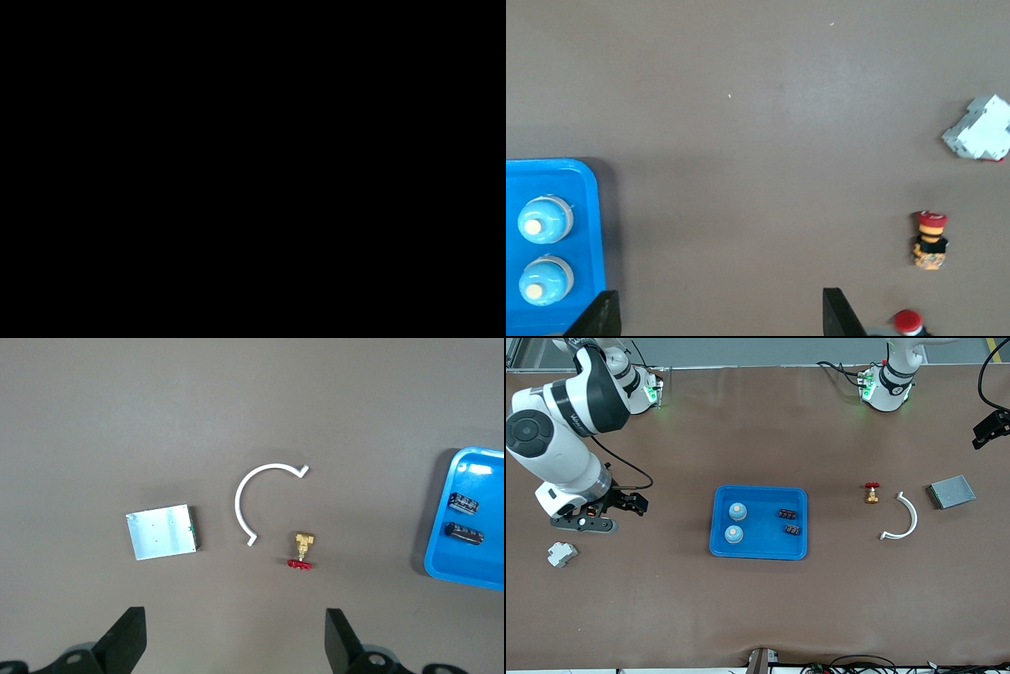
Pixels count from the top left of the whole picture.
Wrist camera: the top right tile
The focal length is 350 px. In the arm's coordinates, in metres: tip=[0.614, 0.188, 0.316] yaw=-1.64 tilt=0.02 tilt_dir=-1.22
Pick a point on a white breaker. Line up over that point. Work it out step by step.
White breaker: pixel (983, 129)
Going straight down, the gripper lands at: (729, 188)
Offset right in the image: about 0.337 m
Offset up in the image: about 0.074 m
Image right, in the arm's axes = (cos(yaw), sin(yaw)) = (cos(-1.64), sin(-1.64)) = (-0.069, -0.998)
Image up, in the arm's axes = (-sin(yaw), cos(yaw)) = (0.998, -0.069)
Move = offset right * image right + offset up * image up = 0.337 * (-0.069, -0.998) + 0.074 * (0.998, -0.069) = (0.051, -0.341) m
Target = tip + move = (0.614, 0.188) + (0.051, -0.341) = (0.665, -0.153) m
Distance to move = sqrt(0.051^2 + (-0.341)^2) = 0.345 m
Lined up before moving (within 0.02 m)? 0.345 >= 0.02, so no
